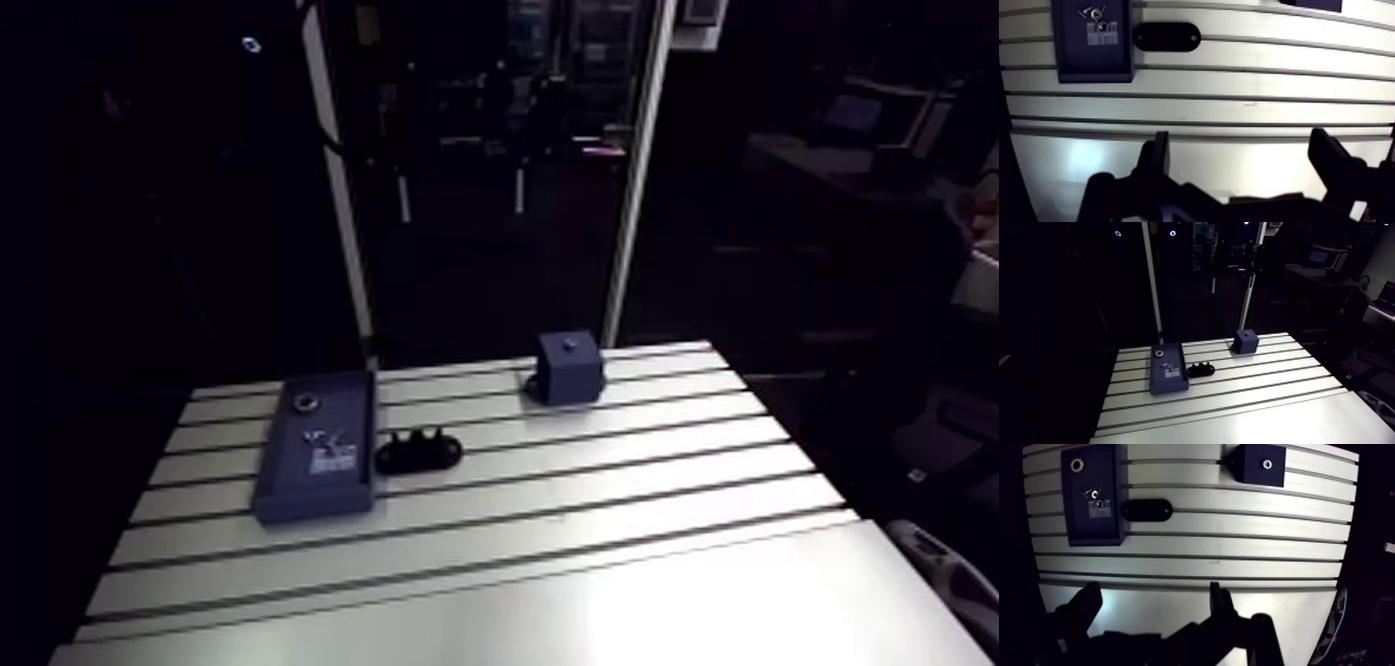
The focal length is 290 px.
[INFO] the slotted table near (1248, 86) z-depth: 19.0 in
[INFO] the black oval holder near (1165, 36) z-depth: 16.9 in
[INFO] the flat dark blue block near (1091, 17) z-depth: 16.5 in
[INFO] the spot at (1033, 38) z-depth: 17.3 in
